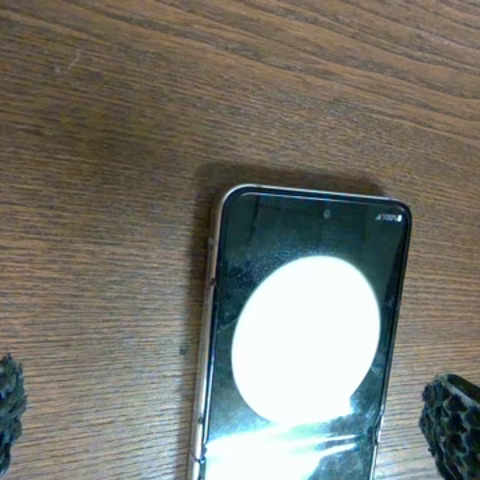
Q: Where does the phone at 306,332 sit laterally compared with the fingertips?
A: right by 2.4 cm
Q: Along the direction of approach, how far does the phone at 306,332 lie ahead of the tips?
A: around 3.9 cm
